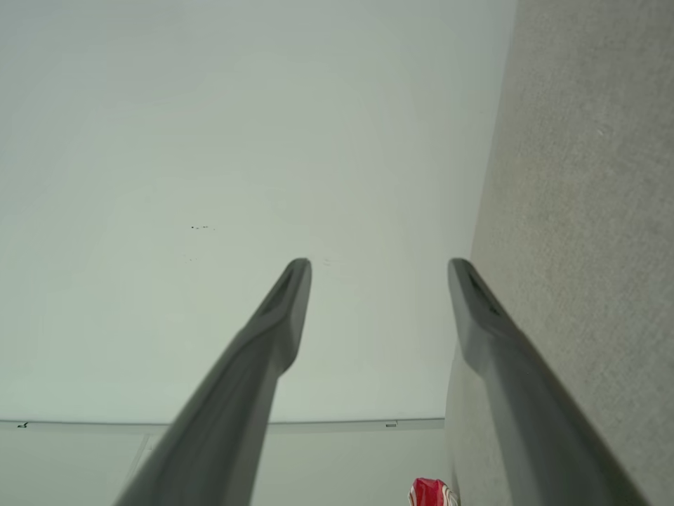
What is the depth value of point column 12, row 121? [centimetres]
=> 63.8 cm.
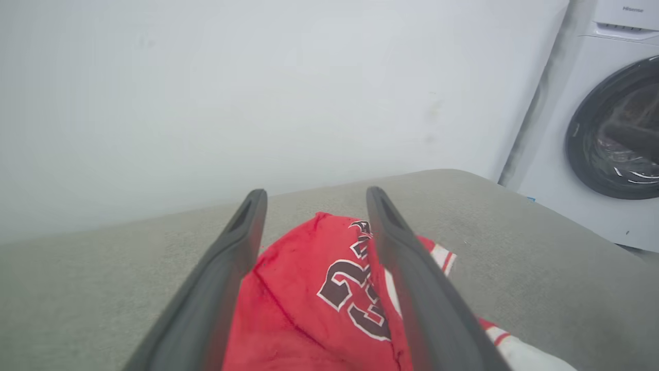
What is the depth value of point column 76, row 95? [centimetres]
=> 41.5 cm.
